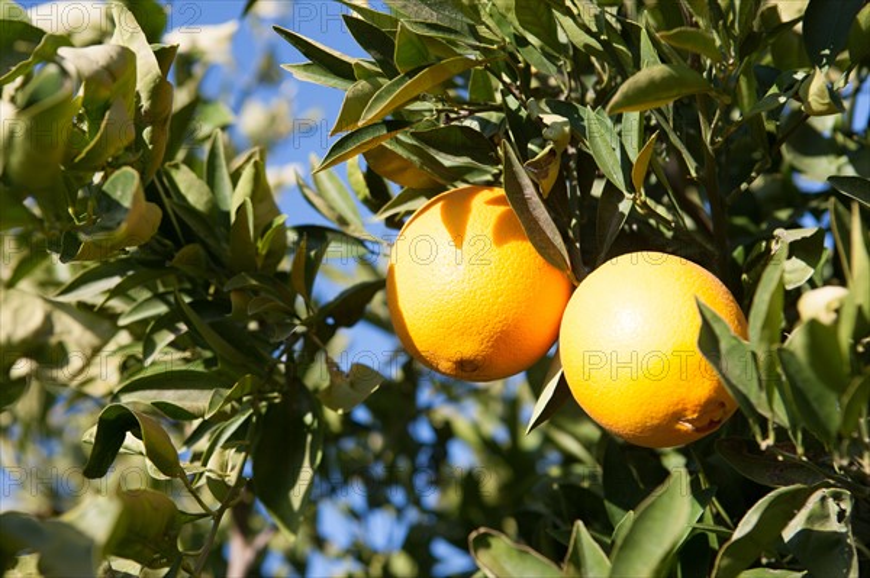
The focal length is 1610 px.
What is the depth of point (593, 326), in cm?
63.0
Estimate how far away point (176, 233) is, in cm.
78.2
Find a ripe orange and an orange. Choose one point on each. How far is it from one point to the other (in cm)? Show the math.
Ripe orange: at (473, 287), depth ≈ 65.9 cm
Orange: at (647, 349), depth ≈ 62.1 cm
Difference across the image ≈ 7.0 cm
Depth difference = 65.9 - 62.1 = 3.8 cm
Distance = √(difference across the image² + depth difference²) = √(7.0² + 3.8²) = 8.0 cm
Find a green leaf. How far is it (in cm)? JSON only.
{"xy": [287, 457], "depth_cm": 78.0}
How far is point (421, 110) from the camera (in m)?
0.722
